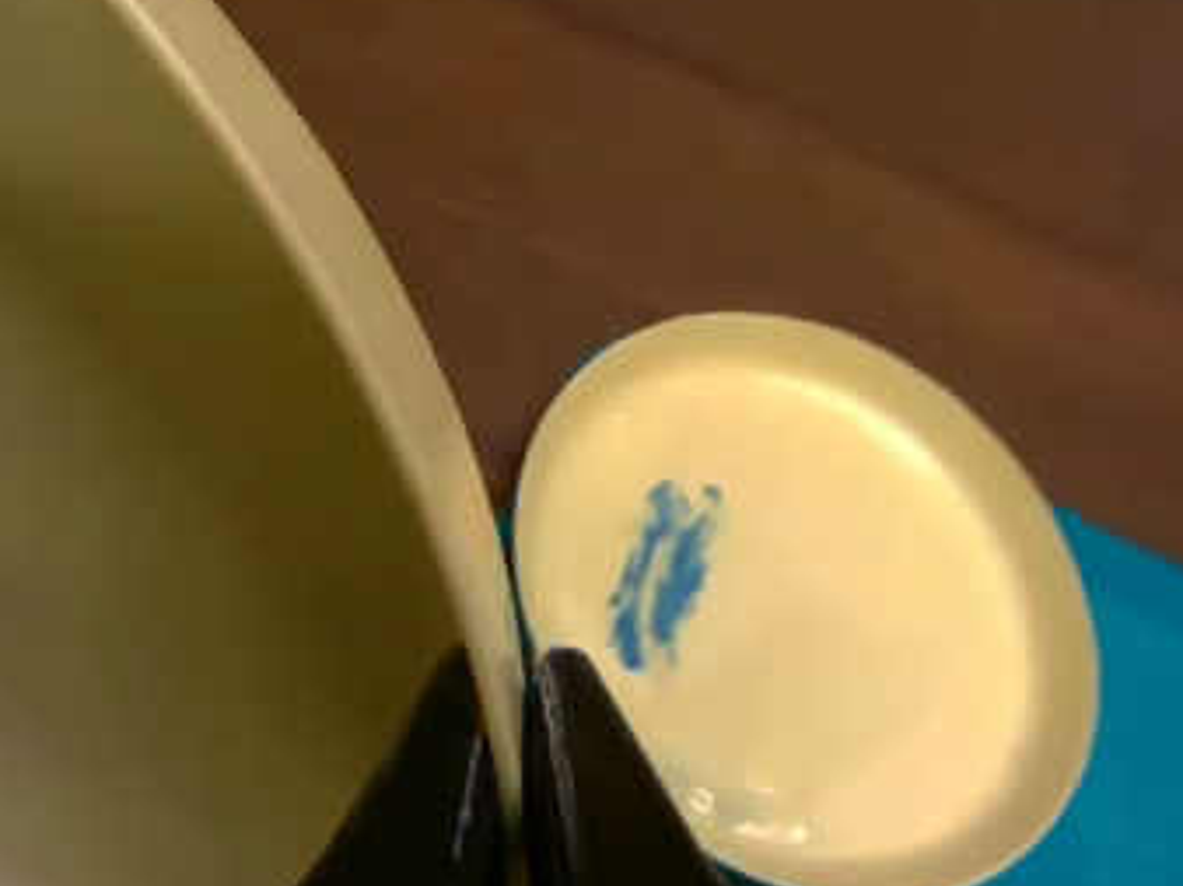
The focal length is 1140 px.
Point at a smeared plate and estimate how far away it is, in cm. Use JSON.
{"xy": [796, 562], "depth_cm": 37.0}
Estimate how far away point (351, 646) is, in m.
0.100
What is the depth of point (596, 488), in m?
0.361
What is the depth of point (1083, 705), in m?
0.348
